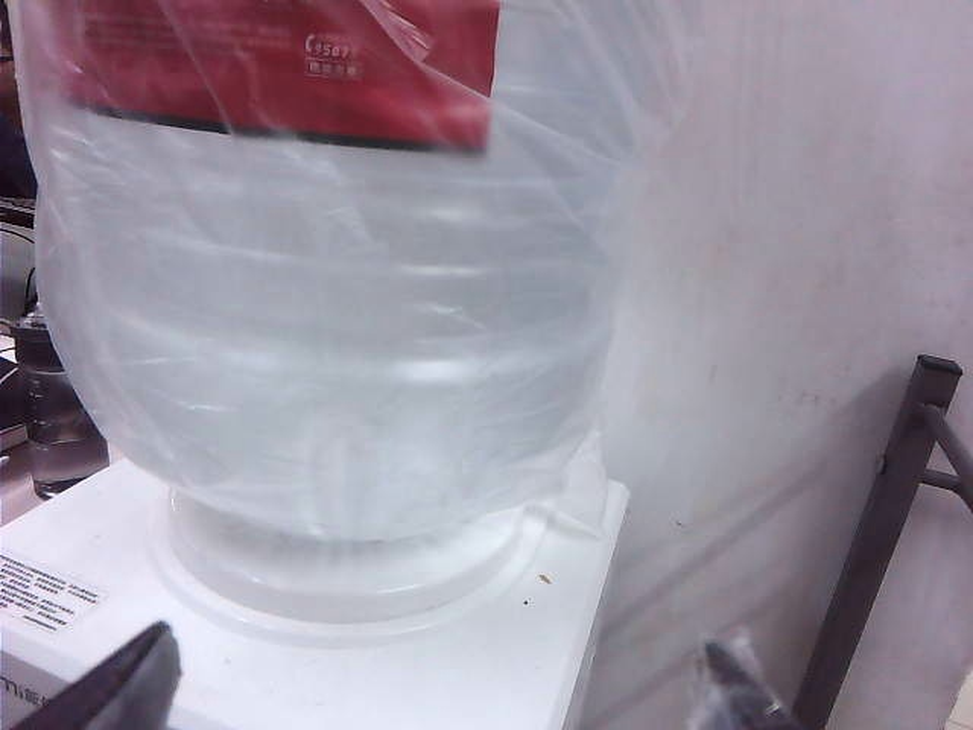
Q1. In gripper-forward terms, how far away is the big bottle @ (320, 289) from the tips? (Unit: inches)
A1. ~5.6 in.

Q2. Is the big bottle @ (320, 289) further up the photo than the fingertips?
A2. Yes.

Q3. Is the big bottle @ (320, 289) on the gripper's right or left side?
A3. Left.

